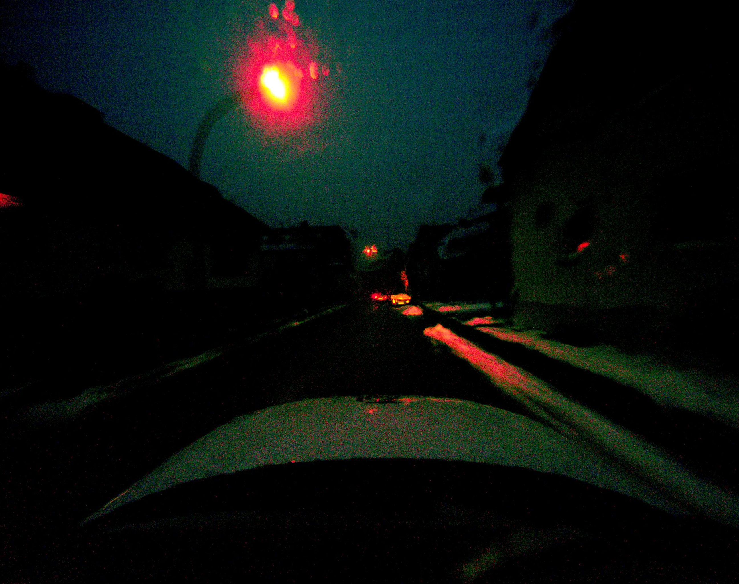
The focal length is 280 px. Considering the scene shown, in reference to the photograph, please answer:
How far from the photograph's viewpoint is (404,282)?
48.0m

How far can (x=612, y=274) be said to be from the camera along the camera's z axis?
236 inches

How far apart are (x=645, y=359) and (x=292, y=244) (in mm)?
35360

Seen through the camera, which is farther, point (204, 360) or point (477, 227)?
point (477, 227)

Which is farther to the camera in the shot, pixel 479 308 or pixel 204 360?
pixel 479 308

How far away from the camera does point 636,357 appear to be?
4.94 metres

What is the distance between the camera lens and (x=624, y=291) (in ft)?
18.9

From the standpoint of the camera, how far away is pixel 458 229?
29.9m

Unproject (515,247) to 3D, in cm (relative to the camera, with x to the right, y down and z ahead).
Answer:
(457, -138, 899)

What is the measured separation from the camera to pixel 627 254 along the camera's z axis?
18.6ft

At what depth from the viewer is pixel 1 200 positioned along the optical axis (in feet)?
22.7

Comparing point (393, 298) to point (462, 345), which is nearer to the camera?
point (462, 345)

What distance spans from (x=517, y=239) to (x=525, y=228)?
1.55 ft

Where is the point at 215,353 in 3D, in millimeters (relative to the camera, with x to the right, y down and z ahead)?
(-3880, 1510, 6750)

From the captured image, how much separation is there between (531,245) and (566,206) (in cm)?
144

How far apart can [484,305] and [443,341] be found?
414 inches

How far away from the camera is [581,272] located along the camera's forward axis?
6.72m

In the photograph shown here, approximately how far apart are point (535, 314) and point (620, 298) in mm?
2515

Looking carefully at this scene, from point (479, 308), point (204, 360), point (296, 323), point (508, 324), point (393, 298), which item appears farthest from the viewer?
point (393, 298)

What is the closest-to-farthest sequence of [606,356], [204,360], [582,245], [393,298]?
[606,356] → [204,360] → [582,245] → [393,298]

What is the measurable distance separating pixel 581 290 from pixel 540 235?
6.39 ft

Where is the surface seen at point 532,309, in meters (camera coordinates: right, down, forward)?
(4.81, 0.58, 8.40)

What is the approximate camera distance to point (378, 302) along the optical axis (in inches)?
1327
